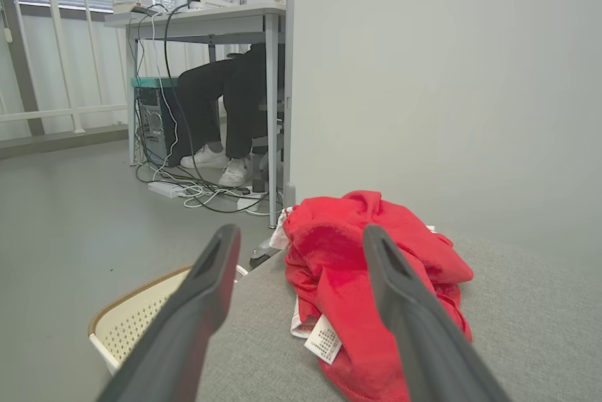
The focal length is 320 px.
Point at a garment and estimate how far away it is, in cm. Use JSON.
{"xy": [231, 78], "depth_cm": 149.3}
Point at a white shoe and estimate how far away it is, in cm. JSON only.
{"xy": [211, 160], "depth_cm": 186.5}
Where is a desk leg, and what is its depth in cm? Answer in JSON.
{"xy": [272, 33], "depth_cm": 103.3}
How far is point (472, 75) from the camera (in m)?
0.667
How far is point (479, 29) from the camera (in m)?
0.634
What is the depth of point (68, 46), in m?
2.093
